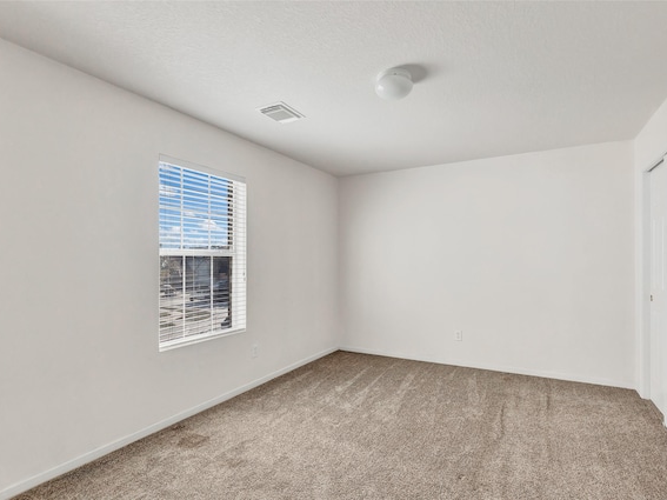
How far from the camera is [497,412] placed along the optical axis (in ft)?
9.84

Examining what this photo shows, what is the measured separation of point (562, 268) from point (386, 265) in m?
2.08

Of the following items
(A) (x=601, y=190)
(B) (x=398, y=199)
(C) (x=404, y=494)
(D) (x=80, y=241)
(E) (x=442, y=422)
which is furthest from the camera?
(B) (x=398, y=199)

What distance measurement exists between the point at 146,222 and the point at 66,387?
1.18 metres

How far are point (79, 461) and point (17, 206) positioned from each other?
1.60 m

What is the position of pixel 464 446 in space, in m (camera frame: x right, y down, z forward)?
(0.91, 1.37, 2.47)

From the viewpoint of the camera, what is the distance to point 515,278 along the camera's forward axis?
407 cm

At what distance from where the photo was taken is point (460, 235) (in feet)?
14.4

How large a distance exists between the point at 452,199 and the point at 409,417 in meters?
2.65

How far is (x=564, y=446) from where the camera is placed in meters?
2.43

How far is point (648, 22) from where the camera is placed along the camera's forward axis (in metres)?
1.74

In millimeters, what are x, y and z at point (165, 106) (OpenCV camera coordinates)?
(-1321, -1132, 2911)

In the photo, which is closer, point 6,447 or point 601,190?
point 6,447

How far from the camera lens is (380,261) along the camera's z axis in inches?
195

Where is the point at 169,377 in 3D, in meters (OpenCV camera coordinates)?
(-1.28, 1.00, 2.91)

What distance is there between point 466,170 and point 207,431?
12.6 ft

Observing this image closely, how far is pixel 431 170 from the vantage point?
4603 mm

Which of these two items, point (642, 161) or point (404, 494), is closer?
point (404, 494)

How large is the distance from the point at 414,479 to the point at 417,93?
2547 millimetres

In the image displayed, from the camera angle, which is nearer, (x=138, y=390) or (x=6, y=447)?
(x=6, y=447)

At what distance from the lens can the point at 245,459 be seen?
94.3 inches

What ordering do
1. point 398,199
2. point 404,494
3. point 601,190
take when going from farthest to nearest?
point 398,199 → point 601,190 → point 404,494

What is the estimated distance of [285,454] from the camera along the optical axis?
96.0 inches
